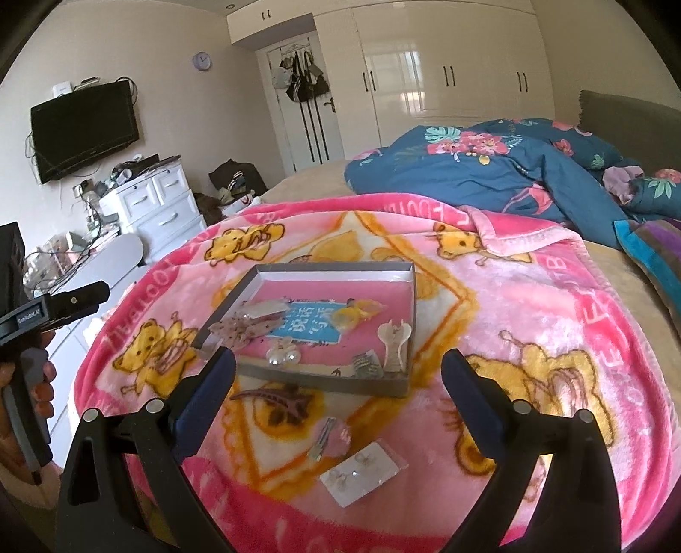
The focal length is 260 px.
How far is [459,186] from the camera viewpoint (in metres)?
0.543

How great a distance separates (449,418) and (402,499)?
99 mm

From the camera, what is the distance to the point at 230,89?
6.943ft

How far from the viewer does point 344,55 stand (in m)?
1.927

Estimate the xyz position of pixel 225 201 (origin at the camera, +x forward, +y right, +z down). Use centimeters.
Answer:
(179.0, -86.4, -56.9)

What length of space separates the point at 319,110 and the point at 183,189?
2.166 m

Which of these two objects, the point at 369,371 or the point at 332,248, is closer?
the point at 369,371

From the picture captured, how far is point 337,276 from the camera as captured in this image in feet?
1.547

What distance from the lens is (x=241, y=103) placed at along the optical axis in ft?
7.680

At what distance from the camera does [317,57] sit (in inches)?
92.03

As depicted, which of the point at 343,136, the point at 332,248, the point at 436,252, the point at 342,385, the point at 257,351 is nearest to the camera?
the point at 342,385

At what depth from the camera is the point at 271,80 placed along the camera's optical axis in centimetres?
262.5

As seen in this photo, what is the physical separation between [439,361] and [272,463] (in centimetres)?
22.8

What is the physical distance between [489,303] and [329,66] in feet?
9.053

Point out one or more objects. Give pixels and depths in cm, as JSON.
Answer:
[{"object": "earring card", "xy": [362, 470], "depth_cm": 18.9}, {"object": "brown hair clip", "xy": [272, 395], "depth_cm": 29.0}, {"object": "grey tray", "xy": [332, 267], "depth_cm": 46.7}, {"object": "small pink clip", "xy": [329, 439], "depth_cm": 20.8}, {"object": "pink blanket", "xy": [533, 297], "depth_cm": 32.4}]

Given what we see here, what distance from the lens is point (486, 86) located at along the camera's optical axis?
5.733 ft

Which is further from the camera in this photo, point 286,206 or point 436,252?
point 286,206

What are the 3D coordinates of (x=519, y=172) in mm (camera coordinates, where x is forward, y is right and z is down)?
(505, 446, -259)
